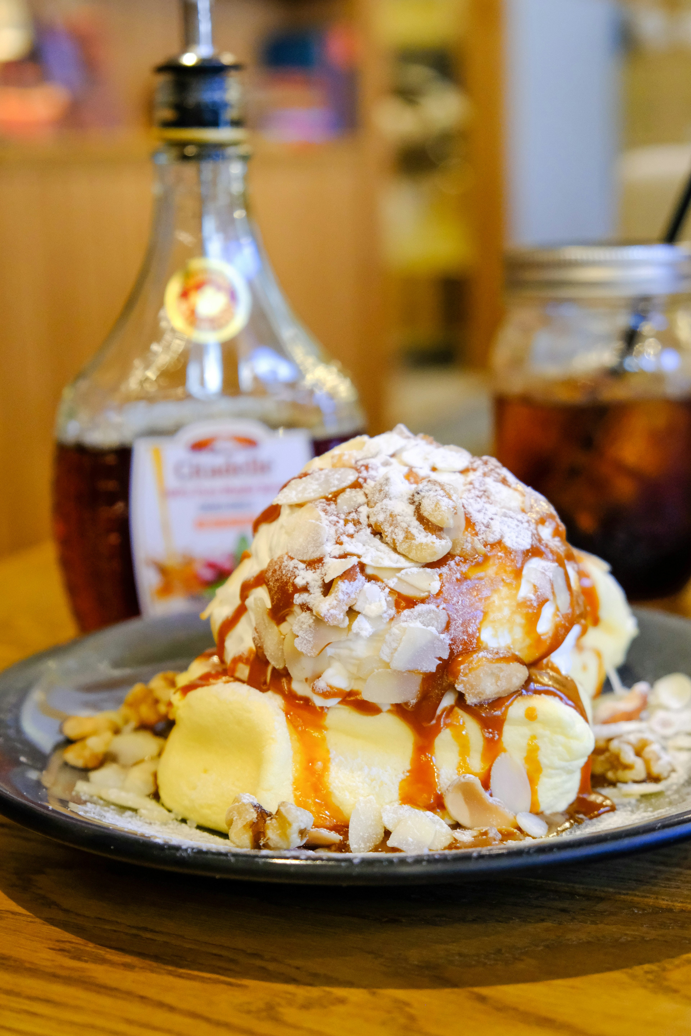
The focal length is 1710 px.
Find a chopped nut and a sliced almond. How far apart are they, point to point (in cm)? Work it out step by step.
Chopped nut: at (404, 520), depth ≈ 43.2 cm
Sliced almond: at (317, 485), depth ≈ 45.3 cm
Difference across the image ≈ 2.4 cm
Depth difference = 45.3 - 43.2 = 2.1 cm
Straight-line distance = √(difference across the image² + depth difference²) = √(2.4² + 2.1²) = 3.2 cm
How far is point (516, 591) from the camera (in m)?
0.437
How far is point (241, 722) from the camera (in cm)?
43.2
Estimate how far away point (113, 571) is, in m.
0.593
